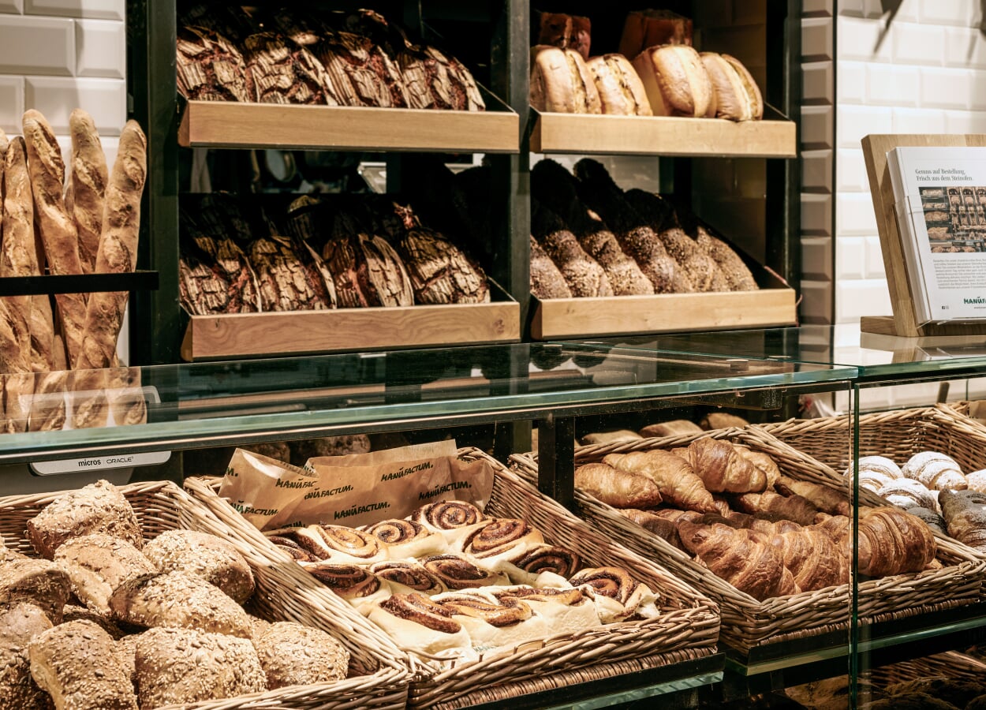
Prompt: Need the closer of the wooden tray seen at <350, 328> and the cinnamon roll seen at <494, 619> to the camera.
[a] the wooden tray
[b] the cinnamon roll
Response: b

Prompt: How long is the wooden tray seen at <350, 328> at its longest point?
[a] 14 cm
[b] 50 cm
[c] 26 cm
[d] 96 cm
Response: b

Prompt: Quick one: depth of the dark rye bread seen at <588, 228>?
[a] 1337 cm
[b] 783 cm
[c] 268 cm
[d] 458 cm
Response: c

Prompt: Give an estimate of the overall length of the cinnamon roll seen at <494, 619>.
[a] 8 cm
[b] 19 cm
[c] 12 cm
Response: c

